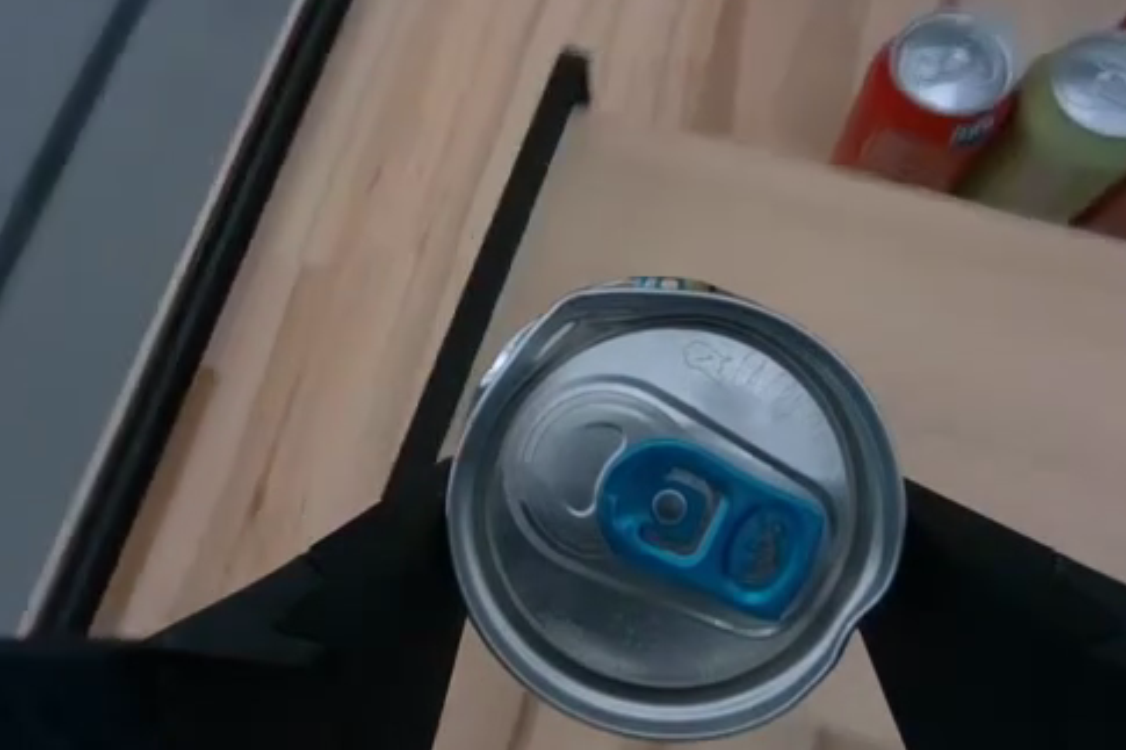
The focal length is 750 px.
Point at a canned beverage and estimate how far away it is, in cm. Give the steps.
Location: (674, 498)
Edges: (459, 442), (885, 584)
Size in pixels = sqrt((885 - 459)**2 + (584 - 442)**2) = 449 px
Real size ~ 5.1 cm
Depth = focal length * real size / size in pixels = 750 * 5.1 / 449 = 8.5 cm
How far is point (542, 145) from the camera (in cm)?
26.3
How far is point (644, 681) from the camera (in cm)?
8.5
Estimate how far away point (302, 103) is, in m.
0.46
